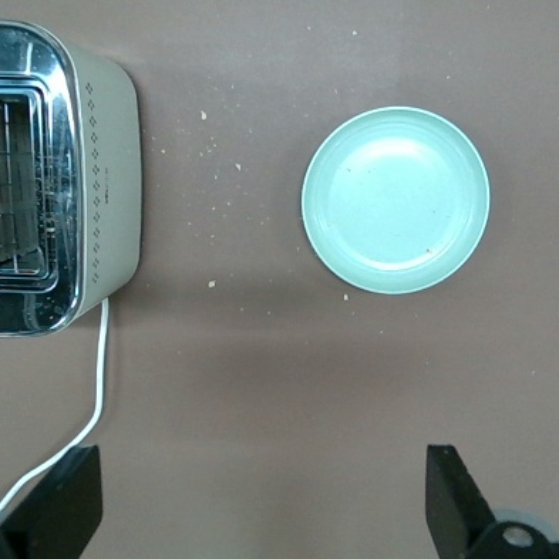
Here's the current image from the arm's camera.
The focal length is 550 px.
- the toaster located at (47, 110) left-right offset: 18 centimeters to the left.
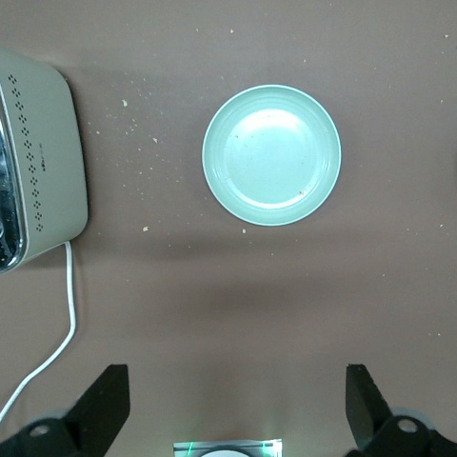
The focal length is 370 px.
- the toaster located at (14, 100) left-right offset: 25 centimeters to the left.
